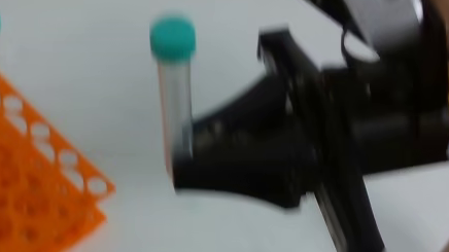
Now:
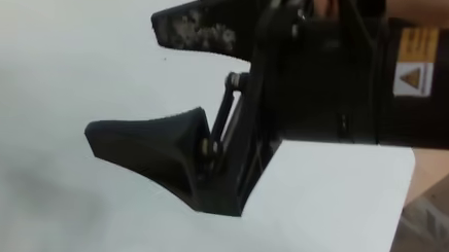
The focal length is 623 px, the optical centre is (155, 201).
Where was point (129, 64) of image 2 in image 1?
[249, 69]
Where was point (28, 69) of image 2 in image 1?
hidden
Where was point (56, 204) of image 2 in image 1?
hidden
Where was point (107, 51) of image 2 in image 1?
[235, 60]
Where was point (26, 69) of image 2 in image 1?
hidden
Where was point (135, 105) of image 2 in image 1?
hidden
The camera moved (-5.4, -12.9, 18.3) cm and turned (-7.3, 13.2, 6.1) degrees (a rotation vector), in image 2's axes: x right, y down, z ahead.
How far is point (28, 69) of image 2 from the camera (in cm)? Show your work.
Match in image 1: hidden, so can't triangulate
Estimated depth ≈ 46.7 cm
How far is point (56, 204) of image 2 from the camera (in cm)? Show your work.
Match in image 1: hidden, so can't triangulate
Estimated depth ≈ 41.6 cm
